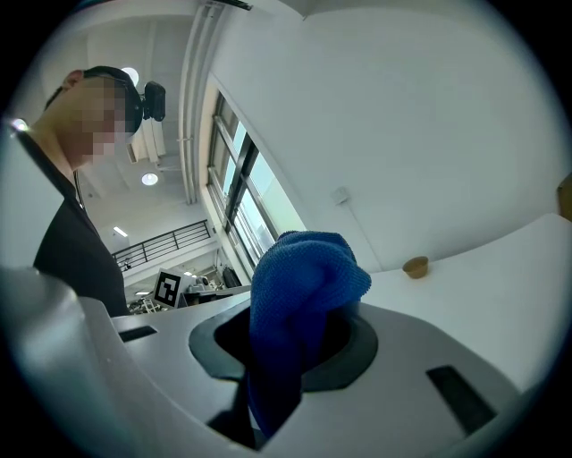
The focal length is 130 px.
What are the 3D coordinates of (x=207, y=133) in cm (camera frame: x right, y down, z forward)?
(-197.5, -233.2, 274.4)

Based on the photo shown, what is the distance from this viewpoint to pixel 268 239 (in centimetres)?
223.0

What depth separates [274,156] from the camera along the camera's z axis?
106.1 centimetres

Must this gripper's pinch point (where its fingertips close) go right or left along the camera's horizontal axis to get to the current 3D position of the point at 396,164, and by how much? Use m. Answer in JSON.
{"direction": "right", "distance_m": 0.512}

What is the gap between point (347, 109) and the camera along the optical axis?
54.2 centimetres

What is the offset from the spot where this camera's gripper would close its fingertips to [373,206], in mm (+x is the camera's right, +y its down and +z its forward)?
(466, -157, 531)

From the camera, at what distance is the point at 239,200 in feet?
8.55

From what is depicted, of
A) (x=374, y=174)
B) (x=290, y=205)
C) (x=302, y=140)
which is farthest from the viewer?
(x=290, y=205)

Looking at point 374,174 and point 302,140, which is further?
point 302,140

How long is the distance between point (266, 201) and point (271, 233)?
0.47 meters

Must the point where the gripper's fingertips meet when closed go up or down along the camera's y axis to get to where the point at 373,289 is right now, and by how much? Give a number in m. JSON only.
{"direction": "down", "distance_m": 0.258}

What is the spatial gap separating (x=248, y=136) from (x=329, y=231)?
5.311 feet

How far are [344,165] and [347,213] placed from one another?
0.902 ft

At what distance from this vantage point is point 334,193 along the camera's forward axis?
2.503ft

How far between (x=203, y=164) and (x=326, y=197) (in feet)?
13.75

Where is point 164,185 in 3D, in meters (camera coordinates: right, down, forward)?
(-4.871, -1.625, 4.242)

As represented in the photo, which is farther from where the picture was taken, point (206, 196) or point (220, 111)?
point (206, 196)

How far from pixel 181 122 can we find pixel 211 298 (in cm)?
393.7

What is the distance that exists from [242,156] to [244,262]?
2817 mm

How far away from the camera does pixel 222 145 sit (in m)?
2.84

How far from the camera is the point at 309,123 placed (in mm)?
735

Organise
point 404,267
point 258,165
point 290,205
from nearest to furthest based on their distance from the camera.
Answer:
point 404,267
point 290,205
point 258,165

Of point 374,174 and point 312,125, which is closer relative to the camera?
point 374,174

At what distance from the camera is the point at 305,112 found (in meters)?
0.72

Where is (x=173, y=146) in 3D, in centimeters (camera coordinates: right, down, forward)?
(-326.3, -232.1, 291.5)

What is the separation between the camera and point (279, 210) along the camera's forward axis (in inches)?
71.54

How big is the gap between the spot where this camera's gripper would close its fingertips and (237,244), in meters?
3.79
